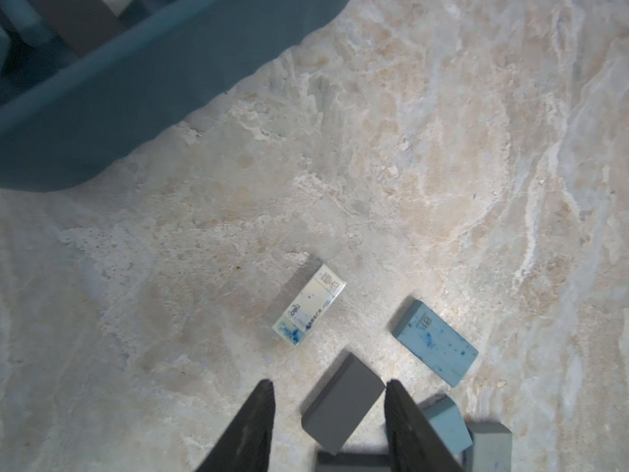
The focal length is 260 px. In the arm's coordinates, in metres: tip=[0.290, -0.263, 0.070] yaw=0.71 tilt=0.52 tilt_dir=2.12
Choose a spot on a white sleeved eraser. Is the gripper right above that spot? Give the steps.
White sleeved eraser: at (308, 305)
Where the gripper would land: (322, 337)
Offset right in the image ≈ -0.008 m
Offset up in the image ≈ 0.020 m
Image right, in the arm's axes = (cos(yaw), sin(yaw)) = (cos(0.71), sin(0.71)) = (0.758, 0.652)
Image up, in the arm's axes = (-sin(yaw), cos(yaw)) = (-0.652, 0.758)
Move = offset right * image right + offset up * image up = -0.008 * (0.758, 0.652) + 0.020 * (-0.652, 0.758) = (-0.019, 0.010) m
Target = tip + move = (0.290, -0.263) + (-0.019, 0.010) = (0.271, -0.253) m
Length of the move = sqrt((-0.019)^2 + 0.010^2) = 0.021 m
Lined up (within 0.02 m)? 0.021 >= 0.02, so no
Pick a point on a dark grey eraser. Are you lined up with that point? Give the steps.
Dark grey eraser: at (343, 403)
Where the gripper would land: (322, 337)
Offset right in the image ≈ 0.011 m
Offset up in the image ≈ -0.030 m
Image right, in the arm's axes = (cos(yaw), sin(yaw)) = (cos(0.71), sin(0.71)) = (0.758, 0.652)
Image up, in the arm's axes = (-sin(yaw), cos(yaw)) = (-0.652, 0.758)
Move = offset right * image right + offset up * image up = 0.011 * (0.758, 0.652) + (-0.030) * (-0.652, 0.758) = (0.028, -0.016) m
Target = tip + move = (0.290, -0.263) + (0.028, -0.016) = (0.318, -0.279) m
Length of the move = sqrt(0.028^2 + (-0.016)^2) = 0.032 m
Lined up (within 0.02 m)? 0.032 >= 0.02, so no
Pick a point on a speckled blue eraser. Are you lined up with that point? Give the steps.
Speckled blue eraser: at (435, 342)
Where the gripper would land: (322, 337)
Offset right in the image ≈ 0.063 m
Offset up in the image ≈ -0.002 m
Image right, in the arm's axes = (cos(yaw), sin(yaw)) = (cos(0.71), sin(0.71)) = (0.758, 0.652)
Image up, in the arm's axes = (-sin(yaw), cos(yaw)) = (-0.652, 0.758)
Move = offset right * image right + offset up * image up = 0.063 * (0.758, 0.652) + (-0.002) * (-0.652, 0.758) = (0.049, 0.040) m
Target = tip + move = (0.290, -0.263) + (0.049, 0.040) = (0.339, -0.223) m
Length of the move = sqrt(0.049^2 + 0.040^2) = 0.063 m
Lined up (within 0.02 m)? 0.063 >= 0.02, so no
